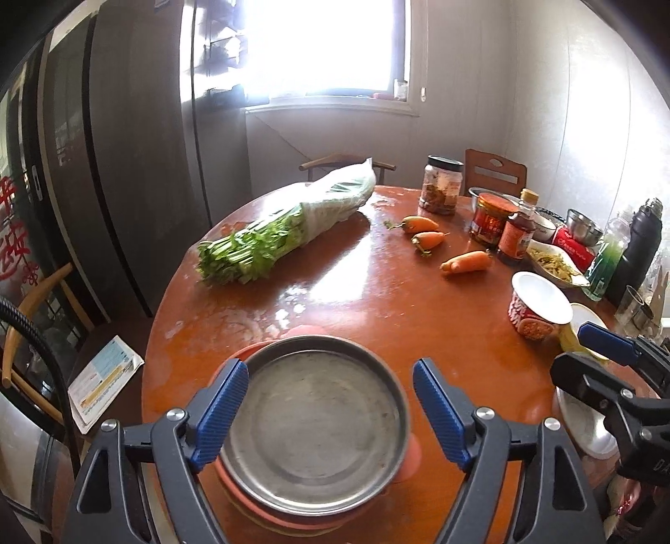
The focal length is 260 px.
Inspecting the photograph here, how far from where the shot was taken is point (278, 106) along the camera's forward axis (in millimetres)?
1062

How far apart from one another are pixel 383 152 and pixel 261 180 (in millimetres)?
696

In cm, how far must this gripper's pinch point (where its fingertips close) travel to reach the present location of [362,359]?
7.1

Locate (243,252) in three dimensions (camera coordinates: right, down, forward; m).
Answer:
(-0.120, -0.054, 0.330)

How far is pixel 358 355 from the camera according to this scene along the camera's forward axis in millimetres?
196

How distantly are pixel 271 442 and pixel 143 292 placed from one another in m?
1.22

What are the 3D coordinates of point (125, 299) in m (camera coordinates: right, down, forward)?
(-1.093, 0.038, 1.035)

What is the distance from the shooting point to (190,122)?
596 mm

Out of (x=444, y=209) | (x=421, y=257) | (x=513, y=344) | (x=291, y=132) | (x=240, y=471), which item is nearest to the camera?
(x=240, y=471)

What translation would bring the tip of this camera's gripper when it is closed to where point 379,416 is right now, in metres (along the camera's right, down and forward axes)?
(0.036, 0.058, 0.045)

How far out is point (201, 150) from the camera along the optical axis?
2.338 feet

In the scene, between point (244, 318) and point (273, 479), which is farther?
point (244, 318)

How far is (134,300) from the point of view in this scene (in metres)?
1.04

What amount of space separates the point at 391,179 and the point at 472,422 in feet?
4.84

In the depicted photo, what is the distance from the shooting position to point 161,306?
306mm

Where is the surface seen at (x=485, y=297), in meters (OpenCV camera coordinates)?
(0.236, 0.007, 0.345)

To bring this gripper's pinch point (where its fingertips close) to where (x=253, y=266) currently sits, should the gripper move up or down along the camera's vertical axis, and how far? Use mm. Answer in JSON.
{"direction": "up", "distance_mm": 68}

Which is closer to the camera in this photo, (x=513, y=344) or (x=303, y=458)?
(x=303, y=458)

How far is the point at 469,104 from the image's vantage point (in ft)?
3.33

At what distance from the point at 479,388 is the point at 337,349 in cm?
16.7

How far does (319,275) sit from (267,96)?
41.54 inches

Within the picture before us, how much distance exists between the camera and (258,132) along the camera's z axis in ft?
3.72

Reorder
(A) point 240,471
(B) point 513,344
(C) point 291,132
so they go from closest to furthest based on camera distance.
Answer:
(A) point 240,471
(B) point 513,344
(C) point 291,132

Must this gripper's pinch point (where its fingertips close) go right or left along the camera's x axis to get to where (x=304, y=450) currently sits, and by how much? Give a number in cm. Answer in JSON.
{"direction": "left", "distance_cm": 2.0}

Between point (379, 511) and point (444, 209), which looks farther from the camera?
point (444, 209)

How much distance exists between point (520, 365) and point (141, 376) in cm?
81.4

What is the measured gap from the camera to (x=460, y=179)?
0.53m
